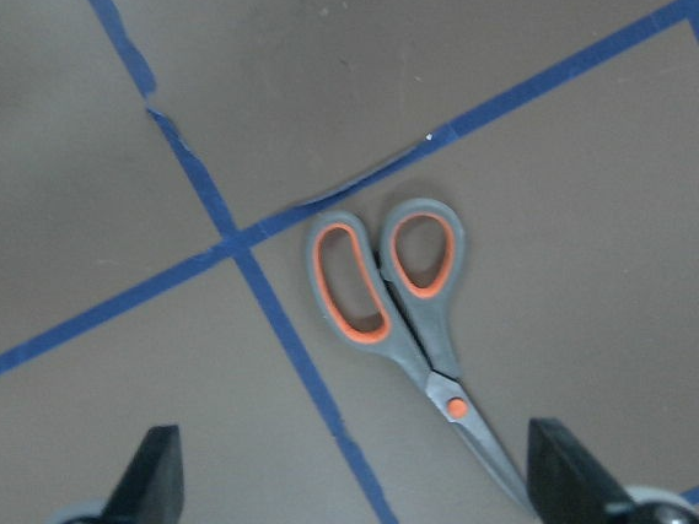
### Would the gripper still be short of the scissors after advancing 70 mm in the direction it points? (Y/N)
Y

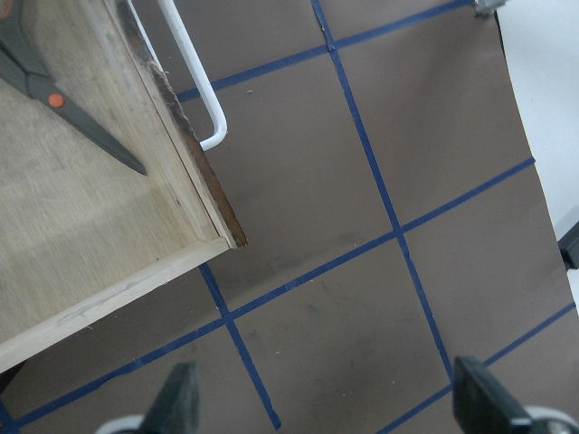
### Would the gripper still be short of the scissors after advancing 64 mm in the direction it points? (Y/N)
Y

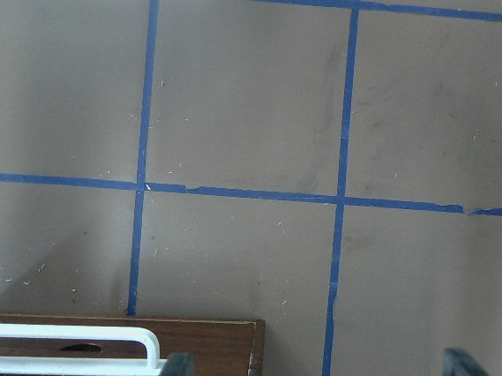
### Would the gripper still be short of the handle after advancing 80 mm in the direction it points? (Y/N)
Y

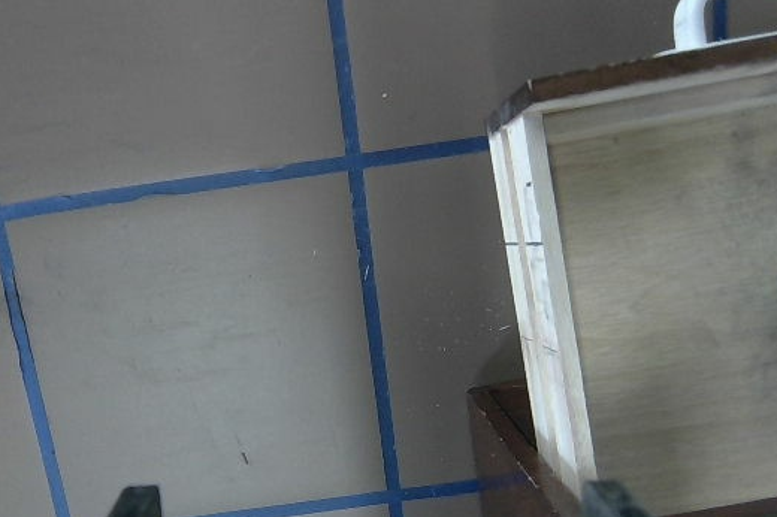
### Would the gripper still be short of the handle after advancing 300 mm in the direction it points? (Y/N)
N

